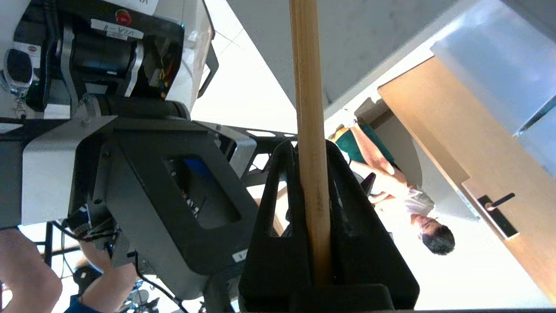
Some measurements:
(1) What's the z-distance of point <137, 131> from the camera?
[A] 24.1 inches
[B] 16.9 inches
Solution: B
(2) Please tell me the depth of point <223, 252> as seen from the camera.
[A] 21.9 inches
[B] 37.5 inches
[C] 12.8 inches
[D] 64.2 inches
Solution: C
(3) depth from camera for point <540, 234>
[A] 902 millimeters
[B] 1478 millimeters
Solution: B
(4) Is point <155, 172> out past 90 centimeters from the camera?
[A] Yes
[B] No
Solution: B
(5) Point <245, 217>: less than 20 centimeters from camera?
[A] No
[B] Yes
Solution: A
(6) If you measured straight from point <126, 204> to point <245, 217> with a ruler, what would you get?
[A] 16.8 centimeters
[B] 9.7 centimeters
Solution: A
